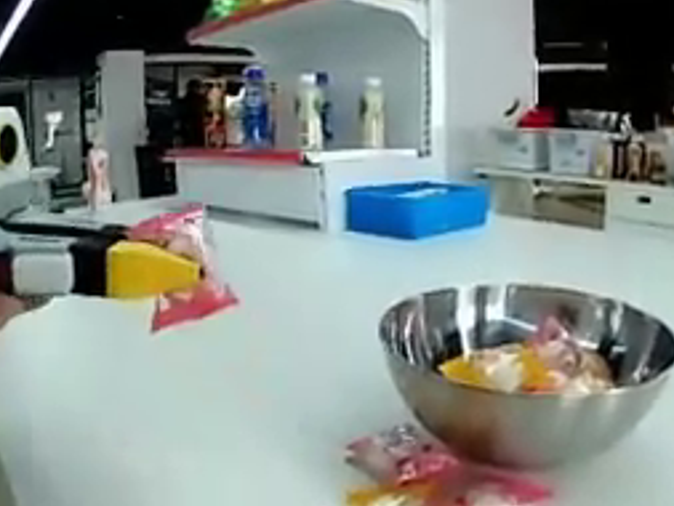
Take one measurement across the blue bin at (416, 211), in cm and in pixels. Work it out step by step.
Actual size ≈ 32.3 cm
Edges: (344, 209), (488, 209)
Size in pixels = 488 − 344 = 144 px
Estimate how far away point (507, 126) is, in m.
2.92
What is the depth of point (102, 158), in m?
1.60
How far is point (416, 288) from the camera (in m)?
0.76
